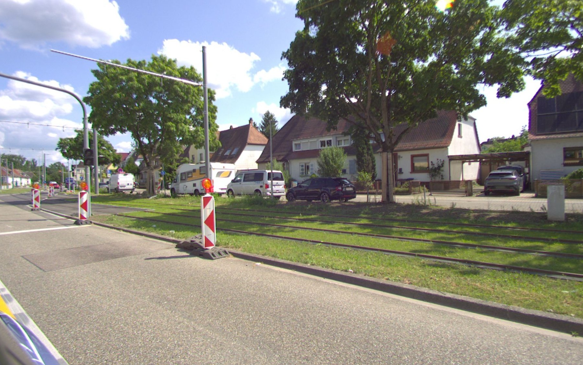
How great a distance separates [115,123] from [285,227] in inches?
934

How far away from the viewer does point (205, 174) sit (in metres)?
25.0

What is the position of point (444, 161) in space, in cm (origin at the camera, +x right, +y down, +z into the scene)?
(1226, -168, 2620)

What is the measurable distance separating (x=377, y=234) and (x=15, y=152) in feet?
223

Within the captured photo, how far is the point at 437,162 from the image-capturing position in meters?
26.6

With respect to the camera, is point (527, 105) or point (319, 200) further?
point (527, 105)

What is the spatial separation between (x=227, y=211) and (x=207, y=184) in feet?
28.3

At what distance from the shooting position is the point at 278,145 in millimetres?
41344

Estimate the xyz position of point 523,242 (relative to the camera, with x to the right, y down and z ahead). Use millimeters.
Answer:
(5168, 1290, 7330)

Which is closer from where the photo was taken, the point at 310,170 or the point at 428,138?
the point at 428,138

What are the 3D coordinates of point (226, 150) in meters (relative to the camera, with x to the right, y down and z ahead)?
(-10.12, -4.83, 50.50)

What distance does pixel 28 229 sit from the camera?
11184 millimetres

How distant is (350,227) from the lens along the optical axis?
10.3 m

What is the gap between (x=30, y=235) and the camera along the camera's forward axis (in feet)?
32.0

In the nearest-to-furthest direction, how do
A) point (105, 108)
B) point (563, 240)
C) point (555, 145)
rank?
point (563, 240) → point (555, 145) → point (105, 108)

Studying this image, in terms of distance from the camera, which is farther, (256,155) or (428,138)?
(256,155)

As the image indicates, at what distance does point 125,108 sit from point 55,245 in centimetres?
2530

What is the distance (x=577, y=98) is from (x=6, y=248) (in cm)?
3096

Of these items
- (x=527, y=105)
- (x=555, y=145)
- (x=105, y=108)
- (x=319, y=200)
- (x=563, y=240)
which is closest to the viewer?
(x=563, y=240)

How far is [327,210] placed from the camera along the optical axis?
14.7 meters

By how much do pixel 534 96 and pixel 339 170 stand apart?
1542cm

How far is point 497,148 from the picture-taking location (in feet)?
209

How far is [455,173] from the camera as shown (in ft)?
88.7
